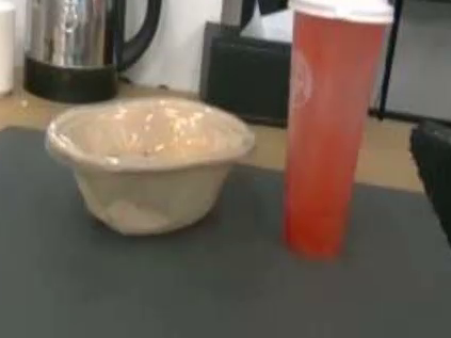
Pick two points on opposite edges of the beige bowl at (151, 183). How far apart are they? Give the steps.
Physical size ≈ 13.6 cm
Opposite edges: (148, 100), (154, 234)
Size in the image = √((154 - 148)² + (234 - 100)²) = 134 px
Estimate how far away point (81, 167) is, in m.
0.428
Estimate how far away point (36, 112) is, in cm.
73.2
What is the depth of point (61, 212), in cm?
49.9
